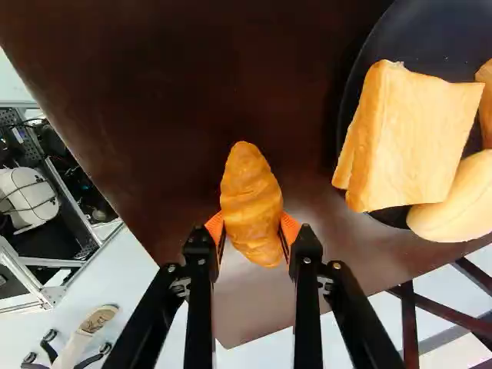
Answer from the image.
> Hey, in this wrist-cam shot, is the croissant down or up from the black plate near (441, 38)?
down
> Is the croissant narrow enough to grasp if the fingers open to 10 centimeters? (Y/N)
Y
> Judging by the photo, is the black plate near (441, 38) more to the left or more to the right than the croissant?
right
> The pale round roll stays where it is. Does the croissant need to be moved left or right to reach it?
right
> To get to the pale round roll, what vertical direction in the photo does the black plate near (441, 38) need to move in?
down
